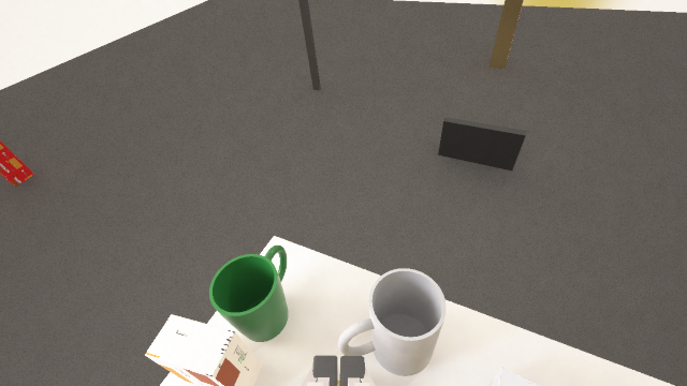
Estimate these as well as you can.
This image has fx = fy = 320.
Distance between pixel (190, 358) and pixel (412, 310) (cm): 23
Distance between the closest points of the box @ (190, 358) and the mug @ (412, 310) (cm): 9
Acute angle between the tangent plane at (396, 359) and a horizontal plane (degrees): 90
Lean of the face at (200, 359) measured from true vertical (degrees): 90
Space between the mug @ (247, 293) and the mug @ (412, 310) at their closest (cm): 8
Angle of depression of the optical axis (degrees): 45
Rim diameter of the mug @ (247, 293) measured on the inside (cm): 7
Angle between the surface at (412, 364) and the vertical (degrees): 0
